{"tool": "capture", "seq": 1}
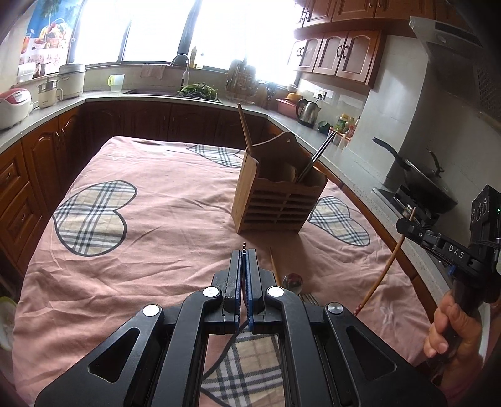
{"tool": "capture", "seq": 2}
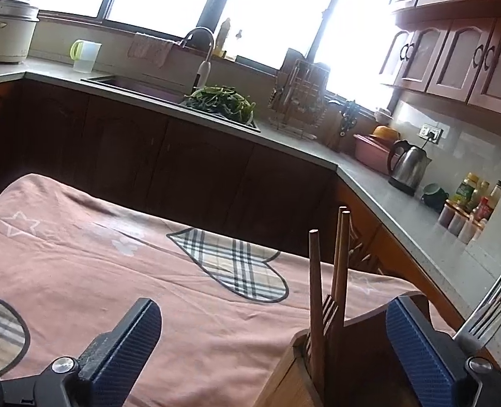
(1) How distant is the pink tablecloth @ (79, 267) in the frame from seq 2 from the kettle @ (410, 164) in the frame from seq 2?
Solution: Looks like 143.0cm.
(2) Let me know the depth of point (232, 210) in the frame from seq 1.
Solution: Its depth is about 39.2cm.
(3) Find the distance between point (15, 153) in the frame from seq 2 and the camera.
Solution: Around 116.6cm.
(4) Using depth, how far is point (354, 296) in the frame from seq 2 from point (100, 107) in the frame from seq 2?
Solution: Best guess: 114.7cm.
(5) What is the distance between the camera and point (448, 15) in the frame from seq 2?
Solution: About 107.9cm from the camera.
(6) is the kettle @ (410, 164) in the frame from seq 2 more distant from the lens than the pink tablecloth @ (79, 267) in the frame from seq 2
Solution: yes
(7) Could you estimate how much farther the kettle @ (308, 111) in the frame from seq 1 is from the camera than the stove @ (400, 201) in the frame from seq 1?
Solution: It's 81.3cm deeper.
